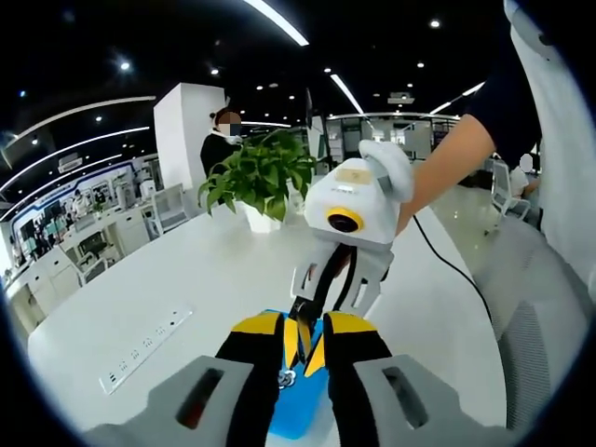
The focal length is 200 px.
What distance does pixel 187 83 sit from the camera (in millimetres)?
2253

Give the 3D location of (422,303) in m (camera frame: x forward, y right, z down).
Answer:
(0.290, 0.220, 0.144)

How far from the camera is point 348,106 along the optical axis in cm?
488.5

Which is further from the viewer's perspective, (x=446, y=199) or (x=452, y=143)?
(x=446, y=199)

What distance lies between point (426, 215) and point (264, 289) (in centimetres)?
63.2

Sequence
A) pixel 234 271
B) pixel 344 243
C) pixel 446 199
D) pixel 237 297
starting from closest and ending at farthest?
pixel 344 243, pixel 237 297, pixel 234 271, pixel 446 199

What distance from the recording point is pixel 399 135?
192.82 inches

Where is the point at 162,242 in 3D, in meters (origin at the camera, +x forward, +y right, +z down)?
(0.721, -0.627, 0.082)

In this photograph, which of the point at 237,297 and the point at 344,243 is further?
the point at 237,297

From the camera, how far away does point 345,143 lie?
18.068 ft

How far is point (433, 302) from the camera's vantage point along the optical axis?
28.3cm

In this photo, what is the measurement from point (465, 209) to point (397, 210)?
12.824ft

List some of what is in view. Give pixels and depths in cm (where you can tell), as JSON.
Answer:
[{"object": "power strip", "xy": [145, 348]}, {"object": "potted plant", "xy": [262, 177], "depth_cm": 53.5}]

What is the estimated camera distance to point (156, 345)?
24.0cm

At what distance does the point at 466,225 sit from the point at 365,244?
3129 mm

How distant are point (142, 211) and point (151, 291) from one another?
231.9 cm

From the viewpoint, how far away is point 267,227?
0.681m

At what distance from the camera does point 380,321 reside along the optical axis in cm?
27.9
